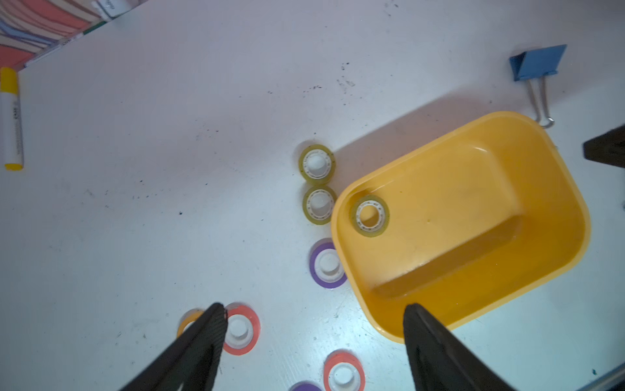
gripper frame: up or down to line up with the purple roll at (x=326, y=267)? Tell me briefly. Go down.
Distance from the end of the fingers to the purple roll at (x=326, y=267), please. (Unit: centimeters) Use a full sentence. Measured from the fingertips, the purple roll at (x=326, y=267) is 19.4 cm away.
